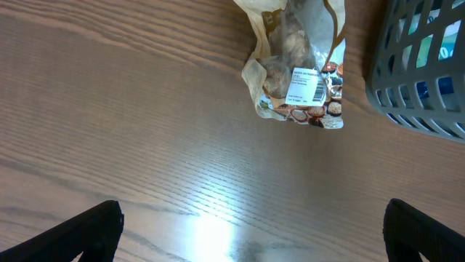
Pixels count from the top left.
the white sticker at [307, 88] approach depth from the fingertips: 183 millimetres
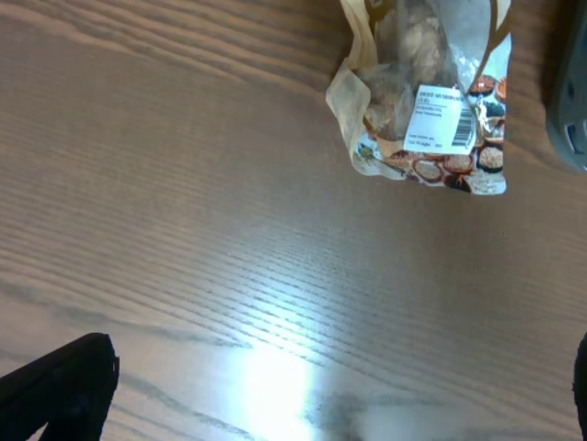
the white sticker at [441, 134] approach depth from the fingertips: 182 millimetres
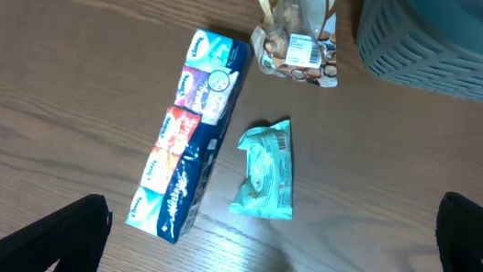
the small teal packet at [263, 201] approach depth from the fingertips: 210 millimetres
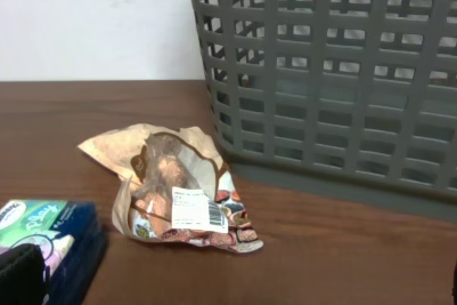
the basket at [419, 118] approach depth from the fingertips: 181 millimetres
